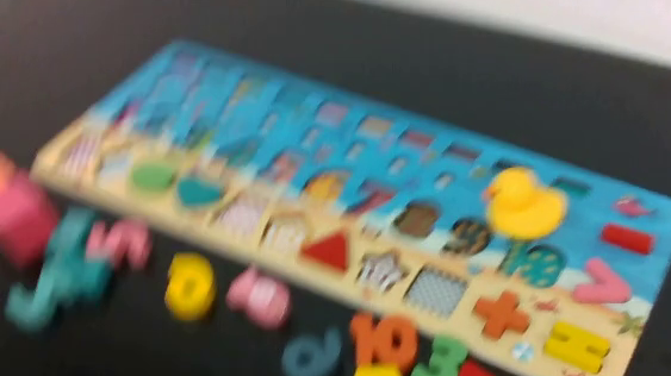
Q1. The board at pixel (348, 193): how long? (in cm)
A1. 45.9

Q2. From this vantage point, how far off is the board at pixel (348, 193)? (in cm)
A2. 52.9

